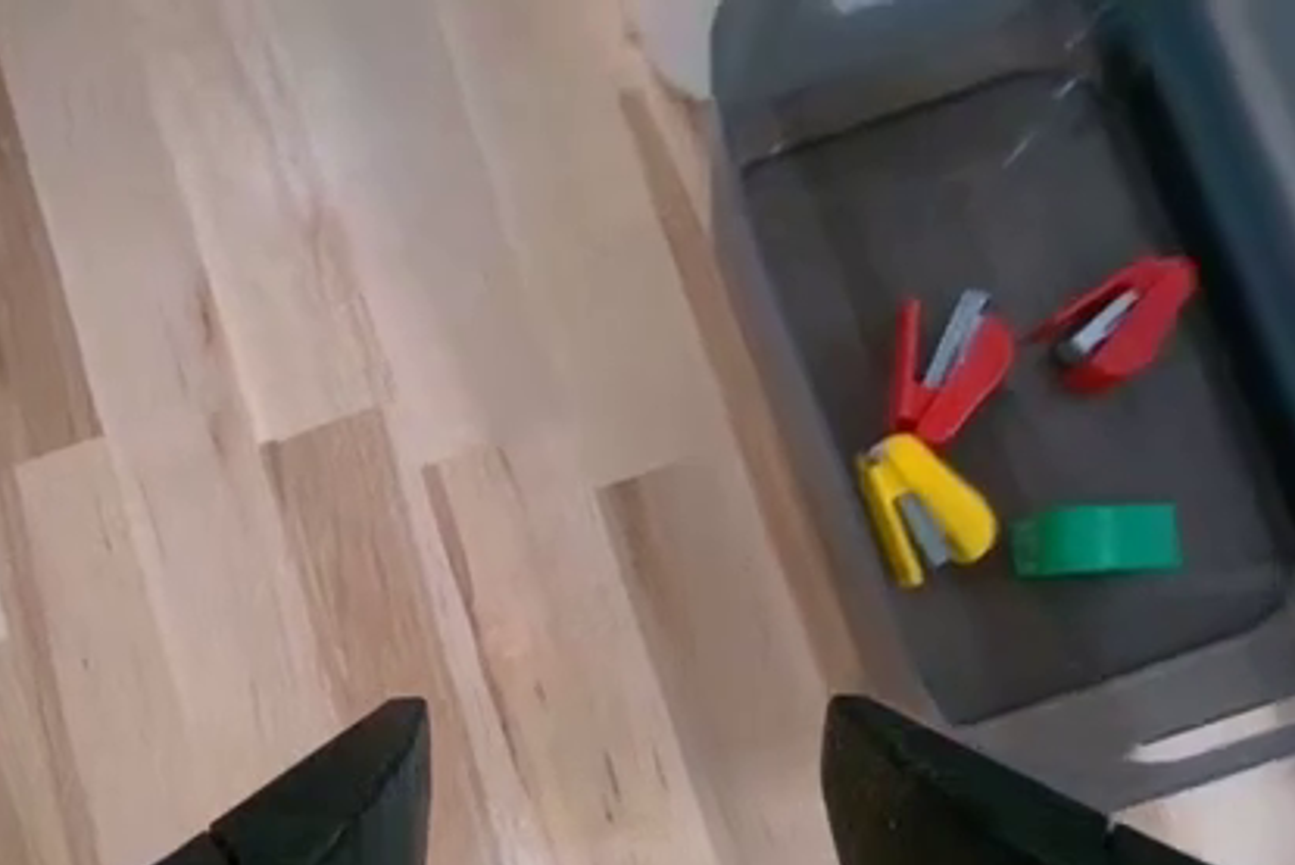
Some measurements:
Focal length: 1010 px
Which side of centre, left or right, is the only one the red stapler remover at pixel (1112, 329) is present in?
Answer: right
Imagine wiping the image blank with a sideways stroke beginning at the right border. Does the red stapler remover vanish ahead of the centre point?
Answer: yes
